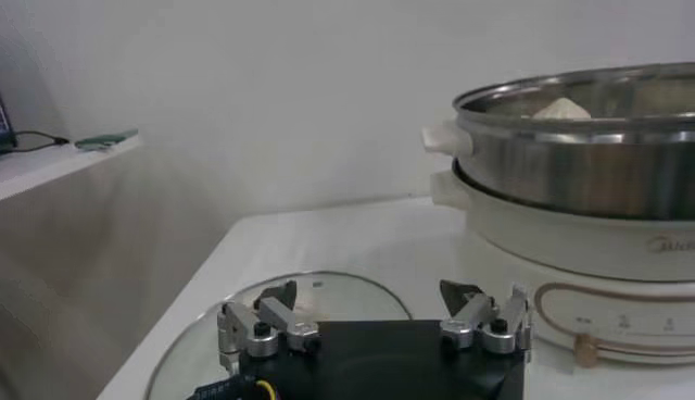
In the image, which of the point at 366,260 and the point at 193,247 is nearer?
the point at 366,260

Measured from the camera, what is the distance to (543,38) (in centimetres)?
59.7

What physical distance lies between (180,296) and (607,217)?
0.524 m

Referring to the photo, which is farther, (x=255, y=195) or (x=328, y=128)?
(x=255, y=195)

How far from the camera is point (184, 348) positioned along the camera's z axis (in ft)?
1.363

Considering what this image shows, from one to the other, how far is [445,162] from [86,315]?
96.7 centimetres

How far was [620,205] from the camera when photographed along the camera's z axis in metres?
0.254

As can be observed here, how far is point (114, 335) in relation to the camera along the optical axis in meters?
0.940

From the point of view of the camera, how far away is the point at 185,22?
634 millimetres

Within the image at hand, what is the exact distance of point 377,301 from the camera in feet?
1.425

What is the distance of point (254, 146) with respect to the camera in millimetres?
713

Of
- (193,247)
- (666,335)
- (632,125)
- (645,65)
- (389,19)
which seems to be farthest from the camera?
(193,247)

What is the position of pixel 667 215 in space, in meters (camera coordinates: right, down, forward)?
(0.220, 0.007, 0.244)

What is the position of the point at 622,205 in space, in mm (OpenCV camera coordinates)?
(196, 0, 253)

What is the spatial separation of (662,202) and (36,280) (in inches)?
46.97

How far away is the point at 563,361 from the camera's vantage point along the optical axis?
32.0 cm

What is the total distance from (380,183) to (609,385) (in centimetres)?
49.4

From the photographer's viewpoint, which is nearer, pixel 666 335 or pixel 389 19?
pixel 666 335

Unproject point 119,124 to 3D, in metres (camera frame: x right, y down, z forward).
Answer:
(-0.460, -0.164, 0.717)

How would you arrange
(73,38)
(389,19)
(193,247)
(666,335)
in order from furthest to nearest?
1. (193,247)
2. (73,38)
3. (389,19)
4. (666,335)

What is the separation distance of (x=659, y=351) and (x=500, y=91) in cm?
31.5

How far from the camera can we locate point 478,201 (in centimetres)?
34.7

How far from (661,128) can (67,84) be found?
902 mm
